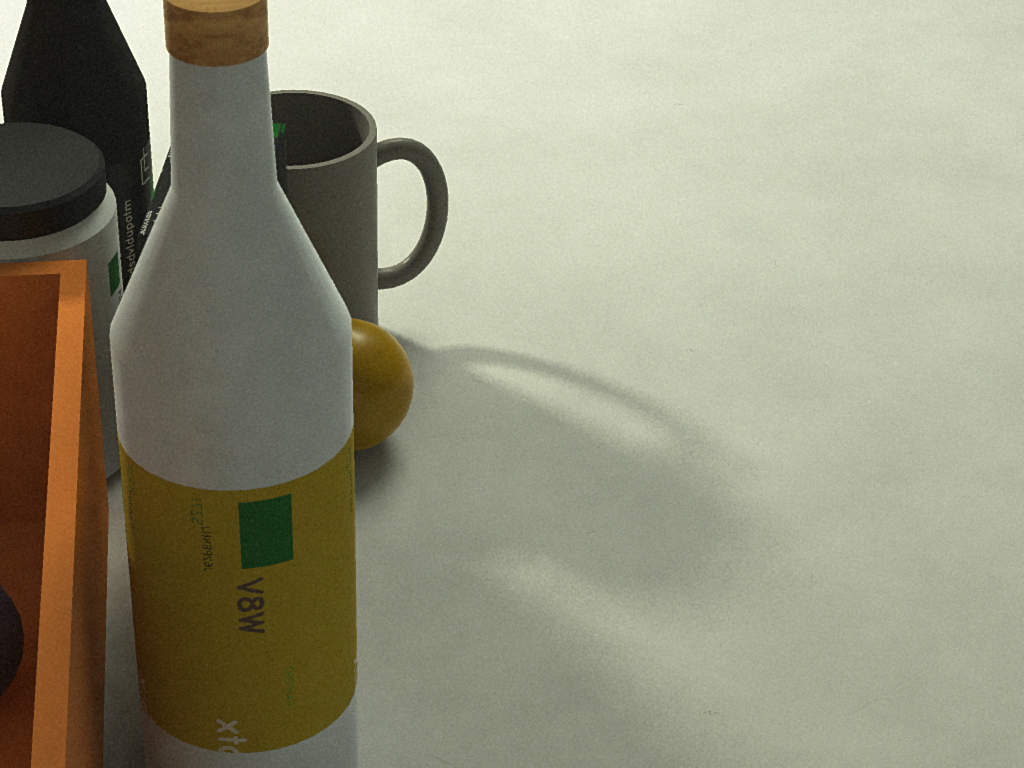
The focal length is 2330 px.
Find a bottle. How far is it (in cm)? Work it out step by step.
Location: (236, 435)
Edges: (114, 386), (352, 382)
Apparent size = sqrt((352 - 114)**2 + (386 - 382)**2) = 238 px
True size ~ 7.4 cm
Depth = focal length * true size / apparent size = 2330 * 7.4 / 238 = 72.4 cm
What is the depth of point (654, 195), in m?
1.191
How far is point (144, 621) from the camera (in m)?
0.772
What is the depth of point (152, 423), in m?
0.717
